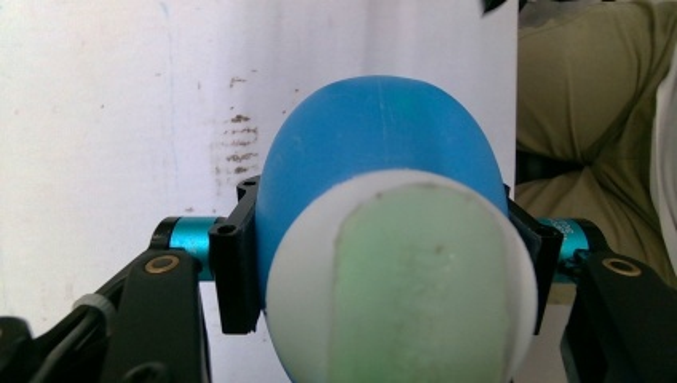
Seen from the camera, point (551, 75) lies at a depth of 41 centimetres.
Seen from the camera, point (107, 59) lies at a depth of 31 centimetres.
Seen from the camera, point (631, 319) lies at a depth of 6 centimetres.
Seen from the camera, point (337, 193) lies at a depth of 7 centimetres.
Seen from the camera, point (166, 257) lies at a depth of 8 centimetres.
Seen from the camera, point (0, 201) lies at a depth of 33 centimetres.
